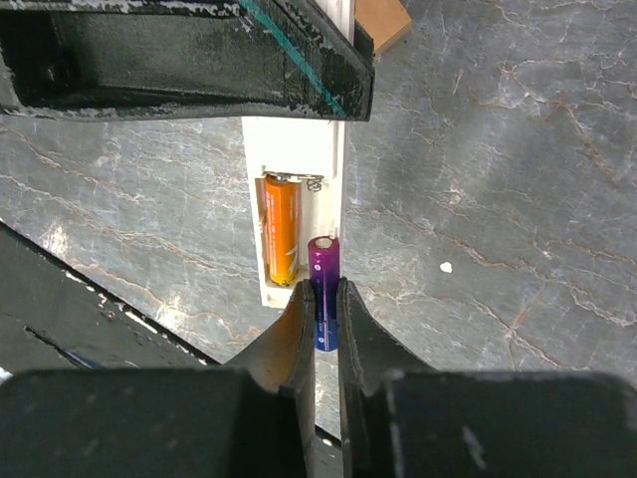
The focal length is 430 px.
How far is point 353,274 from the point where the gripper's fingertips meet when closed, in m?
0.117

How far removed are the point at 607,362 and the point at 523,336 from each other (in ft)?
0.167

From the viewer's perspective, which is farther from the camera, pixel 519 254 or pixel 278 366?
pixel 519 254

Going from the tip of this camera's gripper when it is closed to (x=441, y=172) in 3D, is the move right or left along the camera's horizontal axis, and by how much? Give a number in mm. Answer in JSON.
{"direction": "right", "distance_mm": 64}

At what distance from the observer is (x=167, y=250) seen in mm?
289

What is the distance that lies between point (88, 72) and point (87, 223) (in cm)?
21.8

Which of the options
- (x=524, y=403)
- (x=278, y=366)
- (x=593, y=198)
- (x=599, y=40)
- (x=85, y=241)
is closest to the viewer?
(x=524, y=403)

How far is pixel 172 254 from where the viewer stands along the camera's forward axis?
0.947 feet

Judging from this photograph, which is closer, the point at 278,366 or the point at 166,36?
the point at 278,366

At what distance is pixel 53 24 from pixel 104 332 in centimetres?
27.0

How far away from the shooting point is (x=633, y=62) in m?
0.200

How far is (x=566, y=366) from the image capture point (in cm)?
25.3

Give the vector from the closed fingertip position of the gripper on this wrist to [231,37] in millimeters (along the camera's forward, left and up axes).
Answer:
(-51, 23, 64)

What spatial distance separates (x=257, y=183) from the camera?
0.133 meters

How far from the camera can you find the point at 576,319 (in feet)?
0.797

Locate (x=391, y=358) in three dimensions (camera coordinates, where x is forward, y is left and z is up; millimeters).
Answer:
(80, -14, -23)

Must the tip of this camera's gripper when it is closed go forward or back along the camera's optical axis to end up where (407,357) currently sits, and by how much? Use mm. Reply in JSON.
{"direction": "back", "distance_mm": 68}

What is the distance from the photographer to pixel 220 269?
28.4 cm

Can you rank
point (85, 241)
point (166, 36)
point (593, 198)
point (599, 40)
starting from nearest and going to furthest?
point (166, 36) < point (599, 40) < point (593, 198) < point (85, 241)

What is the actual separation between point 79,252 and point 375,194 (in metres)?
0.212

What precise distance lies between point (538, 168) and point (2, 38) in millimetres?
226

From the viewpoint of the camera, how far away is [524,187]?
0.747 feet

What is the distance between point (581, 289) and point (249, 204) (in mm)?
200

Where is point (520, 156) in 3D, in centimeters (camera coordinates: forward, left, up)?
(22.4, -10.7, 4.3)

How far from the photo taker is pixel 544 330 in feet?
0.817

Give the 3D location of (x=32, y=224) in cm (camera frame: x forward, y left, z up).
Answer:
(30.7, 20.1, 1.0)

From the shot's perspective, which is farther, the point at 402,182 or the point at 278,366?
the point at 402,182
